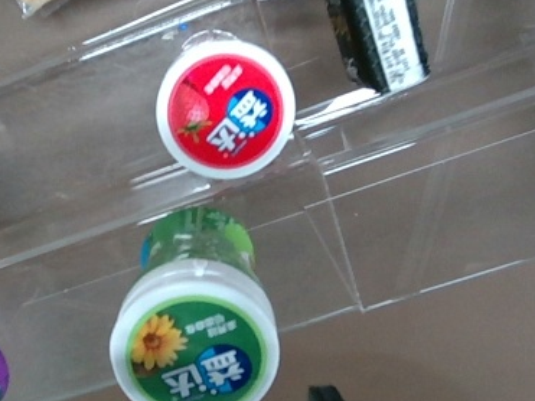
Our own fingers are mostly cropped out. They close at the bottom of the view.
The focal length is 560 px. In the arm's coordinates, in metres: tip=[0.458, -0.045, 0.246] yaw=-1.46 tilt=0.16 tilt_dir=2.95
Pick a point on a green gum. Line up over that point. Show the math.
Green gum: pixel (196, 341)
Going straight down, the gripper lands at: (158, 346)
Gap right in the picture ≈ 0.012 m
Gap up in the picture ≈ 0.002 m
Picture right, in the arm's axes = (cos(yaw), sin(yaw)) = (cos(-1.46), sin(-1.46)) = (0.111, -0.994)
Picture up, in the arm's axes = (-sin(yaw), cos(yaw)) = (0.994, 0.111)
Move = gap right × picture right + gap up × picture up = 0.012 × (0.111, -0.994) + 0.002 × (0.994, 0.111) = (0.003, -0.012) m
New position = tip + move = (0.458, -0.045) + (0.003, -0.012) = (0.461, -0.057) m
Distance to move = √(0.003² + (-0.012)²) = 0.012 m
Lined up already (within 0.02 m)? 0.012 < 0.02, so yes
